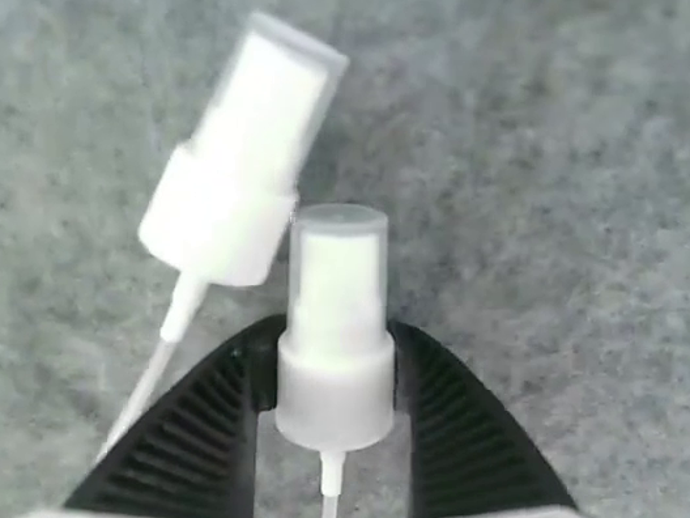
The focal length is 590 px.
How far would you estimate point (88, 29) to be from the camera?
4.39 inches

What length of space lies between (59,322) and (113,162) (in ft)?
0.12

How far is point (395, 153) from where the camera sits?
11.8 cm

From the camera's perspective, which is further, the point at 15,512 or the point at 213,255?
the point at 15,512

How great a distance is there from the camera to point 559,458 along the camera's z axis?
0.464ft

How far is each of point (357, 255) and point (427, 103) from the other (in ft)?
0.12

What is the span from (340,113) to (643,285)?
76mm

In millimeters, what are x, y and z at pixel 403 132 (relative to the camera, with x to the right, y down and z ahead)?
(12, -25, 117)

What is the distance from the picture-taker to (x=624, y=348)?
0.433 ft

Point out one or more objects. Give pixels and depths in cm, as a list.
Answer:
- grey felt (567, 126): 11.6 cm

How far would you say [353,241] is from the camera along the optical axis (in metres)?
0.10

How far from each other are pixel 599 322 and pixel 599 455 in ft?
0.12

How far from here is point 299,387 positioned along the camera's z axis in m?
0.11

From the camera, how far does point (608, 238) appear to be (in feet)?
0.41

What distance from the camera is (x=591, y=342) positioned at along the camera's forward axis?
131 millimetres

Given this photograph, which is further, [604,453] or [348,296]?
[604,453]

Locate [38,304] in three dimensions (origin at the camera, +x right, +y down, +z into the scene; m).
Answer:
(-0.065, 0.010, 0.130)
